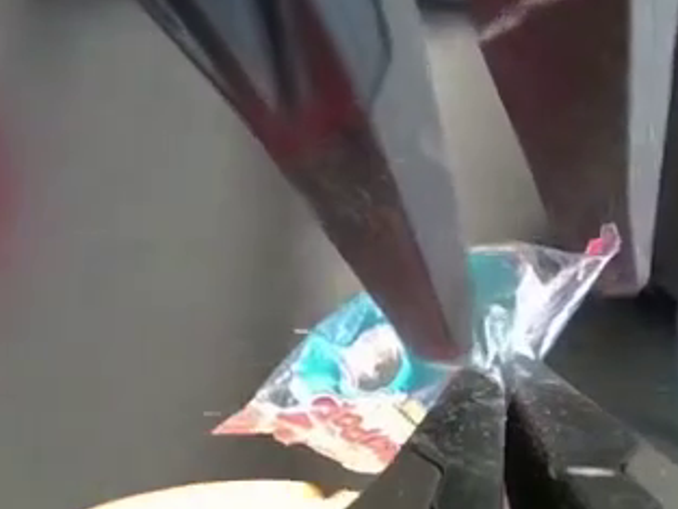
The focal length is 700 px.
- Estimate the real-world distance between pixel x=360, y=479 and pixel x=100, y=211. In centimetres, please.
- 16.7cm.
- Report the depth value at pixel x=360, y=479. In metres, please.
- 0.271m.
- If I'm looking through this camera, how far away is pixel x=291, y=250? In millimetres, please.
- 327mm.
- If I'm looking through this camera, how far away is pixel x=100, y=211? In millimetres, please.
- 331mm.
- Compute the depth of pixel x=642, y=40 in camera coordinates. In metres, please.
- 0.115m.
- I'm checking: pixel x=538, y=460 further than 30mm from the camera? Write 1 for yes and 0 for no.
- 1
